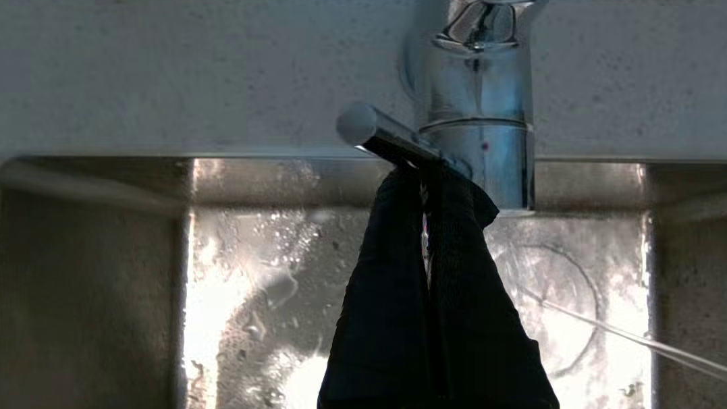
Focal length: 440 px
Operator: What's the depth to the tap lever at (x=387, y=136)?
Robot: Around 116 mm.
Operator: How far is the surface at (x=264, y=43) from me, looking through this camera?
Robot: Around 246 mm.
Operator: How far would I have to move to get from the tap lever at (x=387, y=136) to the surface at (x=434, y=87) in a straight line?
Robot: Around 67 mm.
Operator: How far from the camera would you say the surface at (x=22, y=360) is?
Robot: Around 262 mm.
